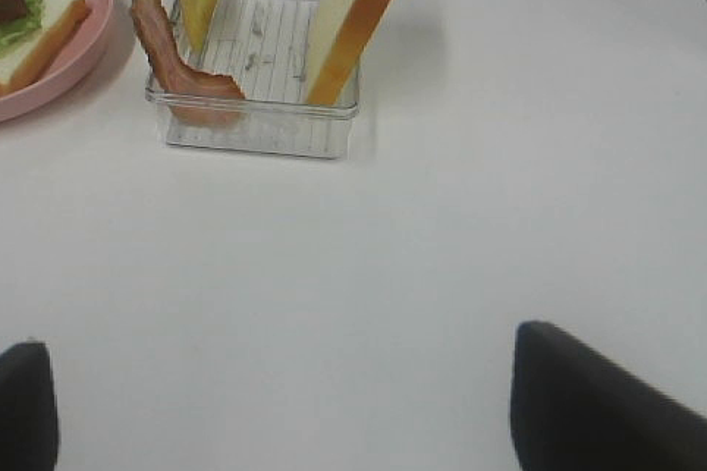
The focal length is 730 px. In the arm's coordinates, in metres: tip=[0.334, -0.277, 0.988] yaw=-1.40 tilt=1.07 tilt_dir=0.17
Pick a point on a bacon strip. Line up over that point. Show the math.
Bacon strip: pixel (176, 78)
Going straight down, the gripper lands: below the picture
Offset right in the picture ≈ -0.052 m
Offset up in the picture ≈ 0.295 m
Picture right, in the arm's axes = (cos(yaw), sin(yaw)) = (cos(-1.40), sin(-1.40)) = (0.170, -0.985)
Picture up, in the arm's axes = (-sin(yaw), cos(yaw)) = (0.985, 0.170)
Move = offset right · picture right + offset up · picture up = -0.052 · (0.170, -0.985) + 0.295 · (0.985, 0.170) = (0.282, 0.101) m
Target = tip + move = (0.334, -0.277) + (0.282, 0.101) = (0.616, -0.176) m
Length of the move = √(0.282² + 0.101²) = 0.300 m
Already lined up (within 0.02 m)? 0.300 ≥ 0.02, so no
